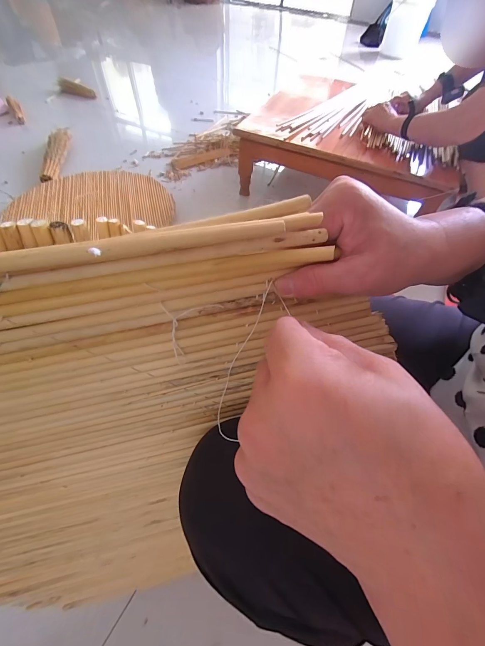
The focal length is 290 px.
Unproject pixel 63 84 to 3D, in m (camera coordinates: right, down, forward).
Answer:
(-0.978, -1.299, 1.570)

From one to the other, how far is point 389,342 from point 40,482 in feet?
1.122

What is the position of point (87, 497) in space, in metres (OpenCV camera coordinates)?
(-0.158, 0.178, 0.293)

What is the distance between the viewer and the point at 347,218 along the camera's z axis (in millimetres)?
174

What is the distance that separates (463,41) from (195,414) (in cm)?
132.2

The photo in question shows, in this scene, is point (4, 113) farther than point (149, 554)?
Yes

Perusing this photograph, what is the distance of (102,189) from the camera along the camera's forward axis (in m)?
1.058

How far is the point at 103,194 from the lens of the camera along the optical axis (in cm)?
102.2

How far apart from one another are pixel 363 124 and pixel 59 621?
138.7 cm

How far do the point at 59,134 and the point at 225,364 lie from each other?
4.872 ft

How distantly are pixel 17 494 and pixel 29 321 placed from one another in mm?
205

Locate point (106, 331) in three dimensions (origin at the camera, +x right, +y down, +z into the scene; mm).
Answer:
(-89, 6, 189)

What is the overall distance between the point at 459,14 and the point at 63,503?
1.397 m

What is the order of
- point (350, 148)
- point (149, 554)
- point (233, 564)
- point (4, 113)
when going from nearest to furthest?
point (233, 564) → point (149, 554) → point (350, 148) → point (4, 113)

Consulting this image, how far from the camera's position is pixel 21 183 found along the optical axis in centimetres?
130.4

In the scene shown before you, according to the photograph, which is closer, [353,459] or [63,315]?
[353,459]

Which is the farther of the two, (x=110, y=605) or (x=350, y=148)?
(x=350, y=148)

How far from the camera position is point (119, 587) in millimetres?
437

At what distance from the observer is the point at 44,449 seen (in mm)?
243

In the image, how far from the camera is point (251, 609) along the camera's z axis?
194 mm

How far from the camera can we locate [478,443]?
24.0 cm

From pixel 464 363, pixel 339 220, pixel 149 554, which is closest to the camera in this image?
pixel 339 220

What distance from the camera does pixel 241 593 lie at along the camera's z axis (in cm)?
19.7
